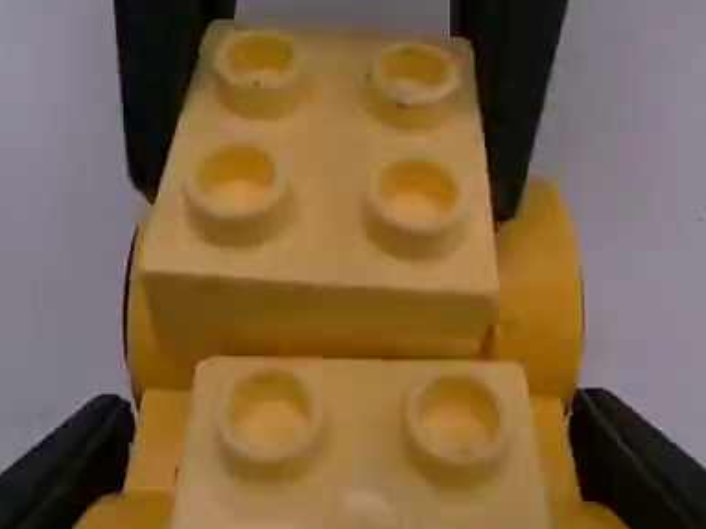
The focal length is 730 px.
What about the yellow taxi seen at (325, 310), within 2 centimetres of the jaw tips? no
